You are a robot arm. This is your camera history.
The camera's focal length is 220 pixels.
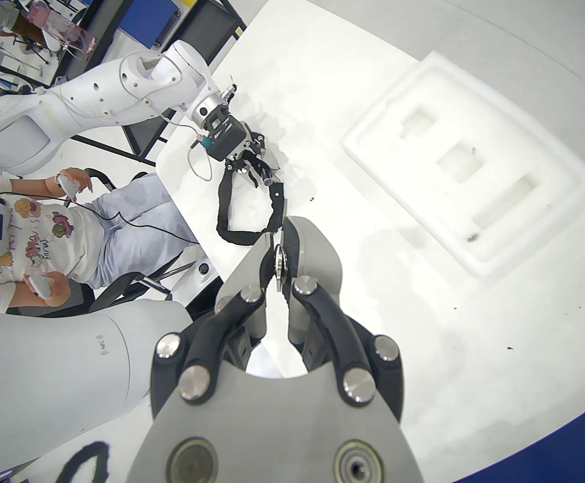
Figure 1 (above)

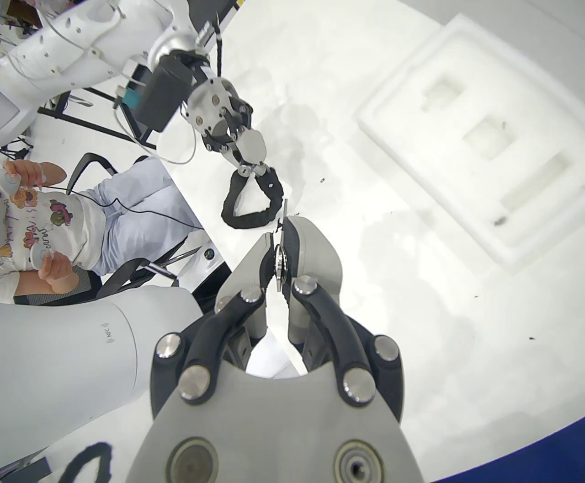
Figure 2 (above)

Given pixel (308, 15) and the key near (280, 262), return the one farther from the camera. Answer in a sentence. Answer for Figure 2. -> When pixel (308, 15) and the key near (280, 262) are compared by camera distance, the farther is pixel (308, 15).
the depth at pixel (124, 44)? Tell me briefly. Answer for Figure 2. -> Pixel (124, 44) sits 25.9 centimetres from the camera.
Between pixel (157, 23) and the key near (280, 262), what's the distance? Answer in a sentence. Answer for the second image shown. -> Measured point to point, pixel (157, 23) and the key near (280, 262) are 35.3 centimetres apart.
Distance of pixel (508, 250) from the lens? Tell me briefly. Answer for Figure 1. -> The camera sees pixel (508, 250) at a depth of 27.7 centimetres.
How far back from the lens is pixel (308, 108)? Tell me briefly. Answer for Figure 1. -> From the lens, pixel (308, 108) is about 45.7 centimetres away.
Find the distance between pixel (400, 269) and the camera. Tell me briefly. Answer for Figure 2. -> Pixel (400, 269) has a depth from the camera of 35.4 centimetres.
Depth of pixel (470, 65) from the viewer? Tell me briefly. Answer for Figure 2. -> Pixel (470, 65) is at a depth of 27.6 centimetres.
